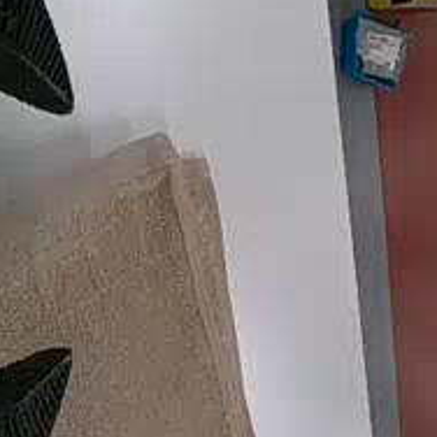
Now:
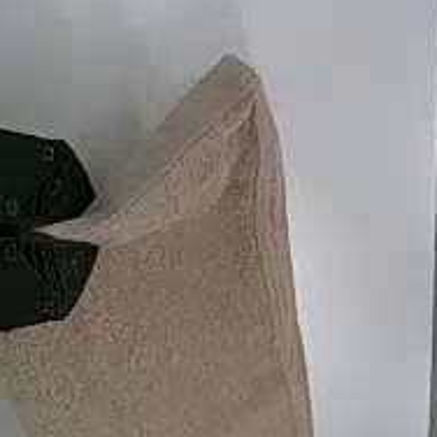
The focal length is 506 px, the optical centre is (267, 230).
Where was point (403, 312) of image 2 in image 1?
[337, 374]
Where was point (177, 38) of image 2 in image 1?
[100, 131]
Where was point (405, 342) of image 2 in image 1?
[343, 404]
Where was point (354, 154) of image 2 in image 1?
[273, 226]
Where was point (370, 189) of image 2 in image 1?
[292, 258]
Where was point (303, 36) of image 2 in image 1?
[216, 124]
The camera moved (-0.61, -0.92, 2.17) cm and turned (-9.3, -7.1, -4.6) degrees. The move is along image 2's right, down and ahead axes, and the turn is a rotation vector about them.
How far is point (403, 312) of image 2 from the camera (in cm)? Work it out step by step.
In image 1: (337, 374)
Lens distortion: small
Without the rotation = (337, 374) rotated by (9.3, 7.1, 4.6) degrees = (390, 298)
Parallax in y = 298 − 312 = -14 px
Pixels from centre = 298 − 230 = 68 px
Depth = (focal length × move down − pixels from centre × move ahead) ÷ parallax = (506 × (-0.92) − 68 × 2.17) ÷ (-14) = (-465.52 − 147.56) ÷ (-14) = -613.08 ÷ (-14) = 43.8 cm
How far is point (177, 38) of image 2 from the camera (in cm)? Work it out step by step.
In image 1: (100, 131)
Lens distortion: small
Without the rotation = (100, 131) rotated by (9.3, 7.1, 4.6) degrees = (173, 36)
Parallax in x = 173 − 177 = -4 px, too small to triangulate
Depth ≈ 23.8 cm
